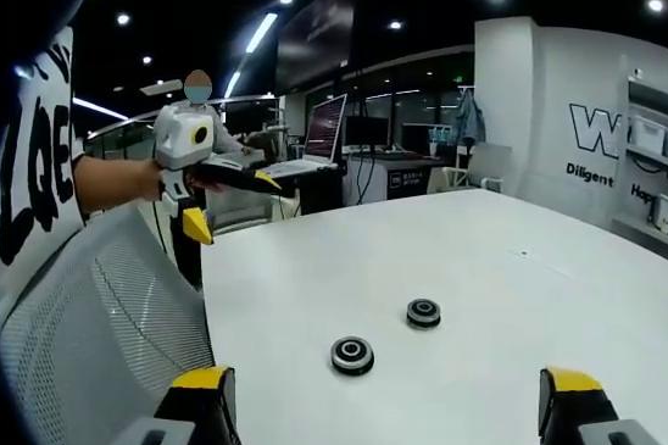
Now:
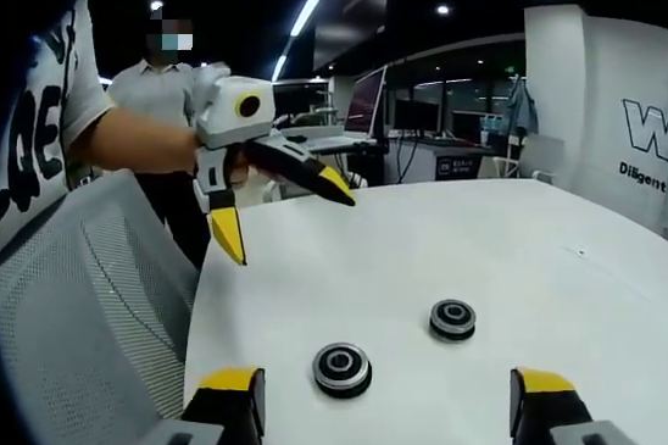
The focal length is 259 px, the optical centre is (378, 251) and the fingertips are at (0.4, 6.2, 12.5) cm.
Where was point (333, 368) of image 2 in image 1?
[347, 354]
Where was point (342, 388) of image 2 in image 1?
[353, 368]
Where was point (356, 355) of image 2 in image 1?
[362, 344]
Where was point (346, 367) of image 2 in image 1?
[356, 353]
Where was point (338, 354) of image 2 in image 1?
[349, 344]
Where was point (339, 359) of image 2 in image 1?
[350, 347]
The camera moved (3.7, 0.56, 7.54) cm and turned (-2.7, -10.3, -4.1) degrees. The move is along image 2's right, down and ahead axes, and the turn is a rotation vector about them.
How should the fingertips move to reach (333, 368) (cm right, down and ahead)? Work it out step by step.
Same point in image 1: (347, 354)
Lens distortion: small
With the camera's turn undone = (347, 354) rotated by (2.7, 10.3, 4.1) degrees = (387, 339)
Shift in x = 387 − 333 = 54 px
Pixels from centre = 387 − 378 = 9 px
Depth = (focal length × move right − pixels from centre × move ahead) / shift = (259 × 3.7 − 9 × 7.54) / 54 = (958.3 − 67.86) / 54 = 890.44 / 54 = 16.5 cm
Right of the camera ≈ -3.2 cm
Down from the camera ≈ 8.2 cm
Offset = (right, down, depth) − fingertips = (-3.2, 8.2, 16.5) − (0.4, 6.2, 12.5) = (-3.6, 2.0, 4.0) cm
Between the fingers? no
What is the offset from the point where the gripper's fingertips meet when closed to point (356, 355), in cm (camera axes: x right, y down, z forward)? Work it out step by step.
Same point in image 1: (362, 344)
Lens distortion: small
With the camera's turn undone = (362, 344) rotated by (2.7, 10.3, 4.1) degrees = (402, 331)
Shift in x = 402 − 356 = 46 px
Pixels from centre = 402 − 378 = 24 px
Depth = (focal length × move right − pixels from centre × move ahead) / shift = (259 × 3.7 − 24 × 7.54) / 46 = (958.3 − 180.96) / 46 = 777.34 / 46 = 16.9 cm
Right of the camera ≈ -1.6 cm
Down from the camera ≈ 7.2 cm
Offset = (right, down, depth) − fingertips = (-1.6, 7.2, 16.9) − (0.4, 6.2, 12.5) = (-2.0, 1.0, 4.4) cm
Between the fingers? no
